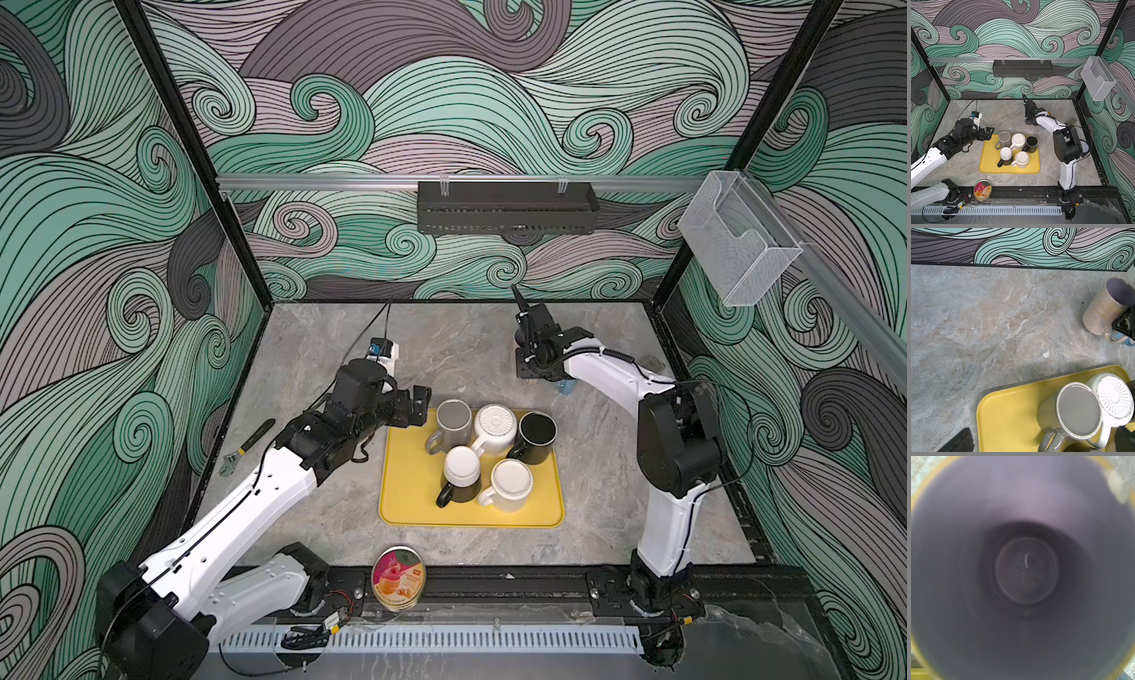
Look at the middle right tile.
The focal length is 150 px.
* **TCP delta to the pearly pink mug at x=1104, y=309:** 149 mm to the right / 10 mm up / 287 mm forward.
